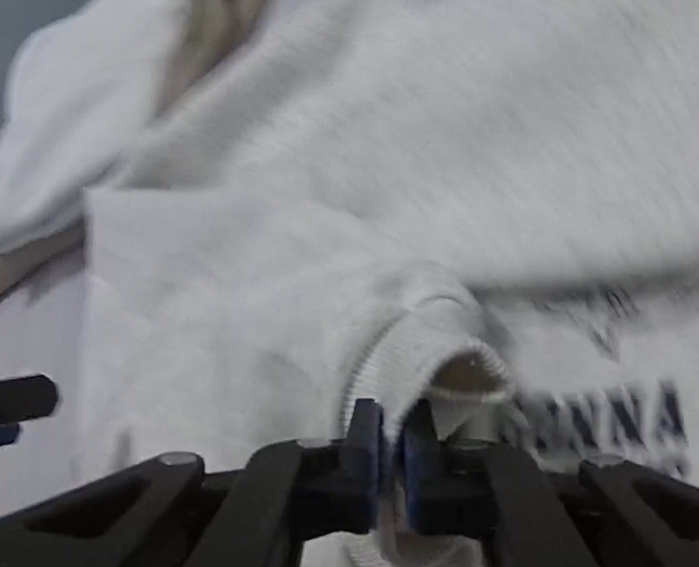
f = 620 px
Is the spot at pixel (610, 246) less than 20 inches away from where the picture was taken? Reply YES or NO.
YES
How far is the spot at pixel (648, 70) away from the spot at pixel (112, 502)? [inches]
8.8 inches
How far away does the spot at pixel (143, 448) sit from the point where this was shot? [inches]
10.1 inches
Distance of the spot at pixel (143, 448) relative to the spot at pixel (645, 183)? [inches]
8.9 inches
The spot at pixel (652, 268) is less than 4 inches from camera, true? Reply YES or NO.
NO
